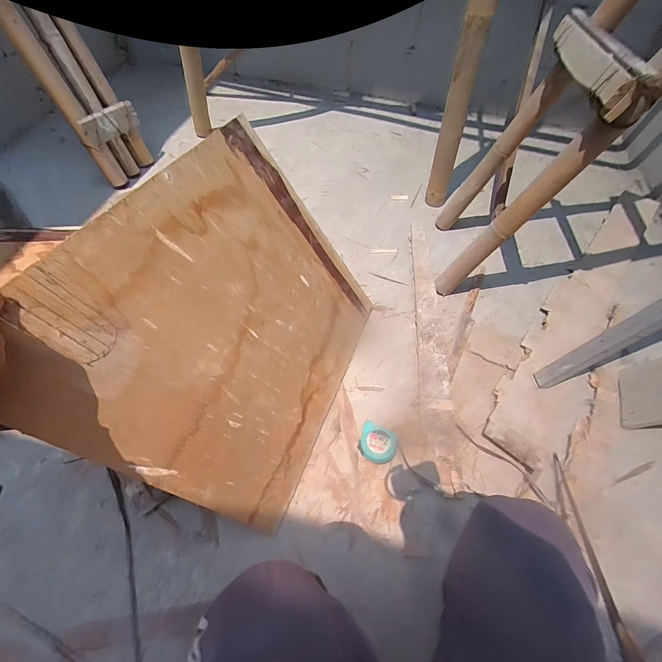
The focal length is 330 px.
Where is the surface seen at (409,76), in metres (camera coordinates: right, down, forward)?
(0.378, -1.211, 1.593)

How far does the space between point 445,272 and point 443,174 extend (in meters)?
0.426

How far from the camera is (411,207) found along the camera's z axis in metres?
1.206

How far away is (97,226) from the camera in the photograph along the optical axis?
429 millimetres

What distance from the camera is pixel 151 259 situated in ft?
1.567

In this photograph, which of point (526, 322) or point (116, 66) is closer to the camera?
point (526, 322)

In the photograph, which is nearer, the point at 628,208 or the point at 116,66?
the point at 628,208

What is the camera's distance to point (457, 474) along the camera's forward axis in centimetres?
65.4

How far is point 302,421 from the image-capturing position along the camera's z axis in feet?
2.261

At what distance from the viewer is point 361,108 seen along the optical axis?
1645 millimetres

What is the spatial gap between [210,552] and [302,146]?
142.5 cm

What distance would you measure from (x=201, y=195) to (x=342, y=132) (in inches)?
45.74

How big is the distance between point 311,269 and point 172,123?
131.1 centimetres

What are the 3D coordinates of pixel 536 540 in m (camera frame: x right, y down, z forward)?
(0.222, 0.226, 0.346)

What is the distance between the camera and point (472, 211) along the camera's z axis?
4.229 ft

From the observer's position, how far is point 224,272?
0.572 meters

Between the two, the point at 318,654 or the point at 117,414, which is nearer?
the point at 318,654

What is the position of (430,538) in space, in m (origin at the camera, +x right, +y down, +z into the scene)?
(0.189, 0.394, 0.614)

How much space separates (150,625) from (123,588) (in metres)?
0.076

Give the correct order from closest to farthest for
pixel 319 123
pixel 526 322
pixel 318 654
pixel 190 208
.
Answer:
1. pixel 318 654
2. pixel 190 208
3. pixel 526 322
4. pixel 319 123

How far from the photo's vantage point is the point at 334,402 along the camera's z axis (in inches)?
30.11

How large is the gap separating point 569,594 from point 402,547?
33.3 centimetres

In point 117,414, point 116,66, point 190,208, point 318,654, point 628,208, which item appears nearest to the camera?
point 318,654
